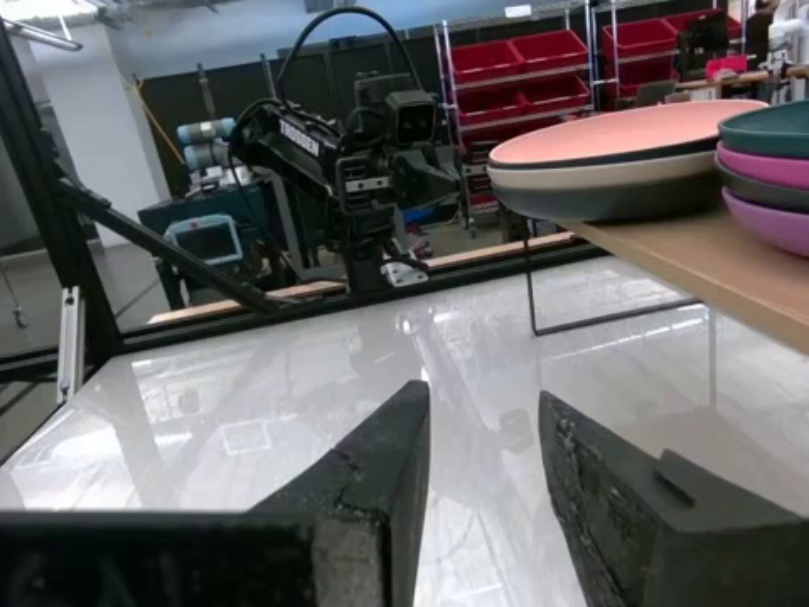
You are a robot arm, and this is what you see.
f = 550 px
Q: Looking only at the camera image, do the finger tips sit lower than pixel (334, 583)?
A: No
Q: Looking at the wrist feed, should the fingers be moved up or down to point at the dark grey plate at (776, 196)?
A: Up
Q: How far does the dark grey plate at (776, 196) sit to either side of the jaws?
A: 131 mm to the right
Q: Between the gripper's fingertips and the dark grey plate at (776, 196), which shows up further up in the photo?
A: The dark grey plate at (776, 196)
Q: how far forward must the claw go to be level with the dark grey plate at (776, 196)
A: 123 mm
